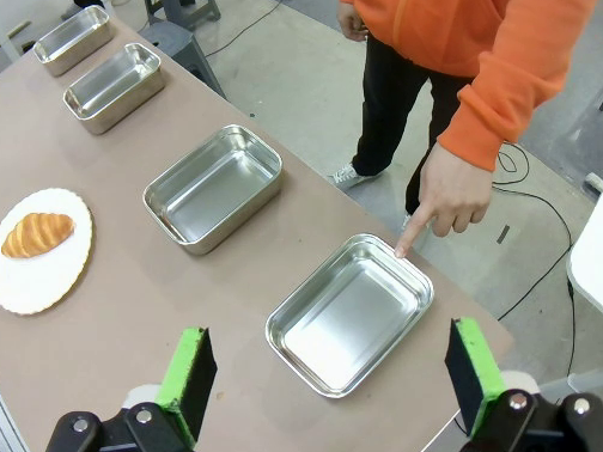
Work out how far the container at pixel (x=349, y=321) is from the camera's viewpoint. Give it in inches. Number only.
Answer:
20.8
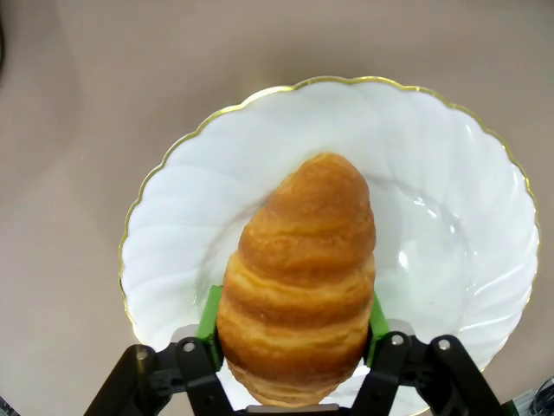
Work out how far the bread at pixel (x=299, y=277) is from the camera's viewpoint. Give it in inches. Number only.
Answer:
3.9
